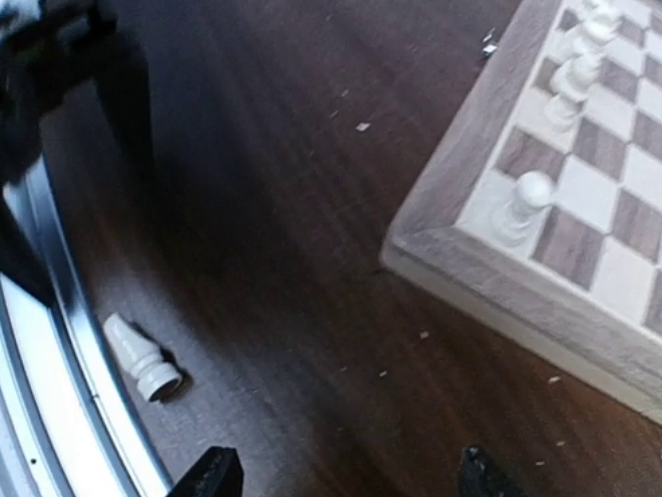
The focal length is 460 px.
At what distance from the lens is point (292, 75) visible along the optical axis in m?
0.236

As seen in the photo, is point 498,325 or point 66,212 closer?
point 498,325

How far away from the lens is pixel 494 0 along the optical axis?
27.1 centimetres

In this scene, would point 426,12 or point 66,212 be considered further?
point 426,12

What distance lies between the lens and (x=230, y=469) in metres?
0.090

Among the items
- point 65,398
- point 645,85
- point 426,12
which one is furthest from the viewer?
point 426,12

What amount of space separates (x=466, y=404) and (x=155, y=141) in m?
0.192

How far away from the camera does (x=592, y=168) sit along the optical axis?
0.187m

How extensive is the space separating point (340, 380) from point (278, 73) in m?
0.164

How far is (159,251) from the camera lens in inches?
7.67

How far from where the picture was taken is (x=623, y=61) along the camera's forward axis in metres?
0.220

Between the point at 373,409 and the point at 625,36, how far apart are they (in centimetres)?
27.0

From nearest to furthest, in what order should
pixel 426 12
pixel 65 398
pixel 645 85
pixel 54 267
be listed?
pixel 65 398 < pixel 54 267 < pixel 645 85 < pixel 426 12

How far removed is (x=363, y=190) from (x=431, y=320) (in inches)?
2.65

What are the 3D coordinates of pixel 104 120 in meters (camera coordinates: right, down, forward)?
(-0.126, -0.070, 0.224)

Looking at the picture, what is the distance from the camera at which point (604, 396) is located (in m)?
0.170

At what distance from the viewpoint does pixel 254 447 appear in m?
0.164

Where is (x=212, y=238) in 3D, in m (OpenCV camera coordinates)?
(-0.052, -0.004, 0.198)

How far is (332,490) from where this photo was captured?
0.158 meters

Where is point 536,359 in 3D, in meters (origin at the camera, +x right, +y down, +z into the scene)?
(0.087, 0.048, 0.178)

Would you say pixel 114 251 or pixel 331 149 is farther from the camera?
pixel 331 149

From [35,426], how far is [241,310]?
0.109 meters
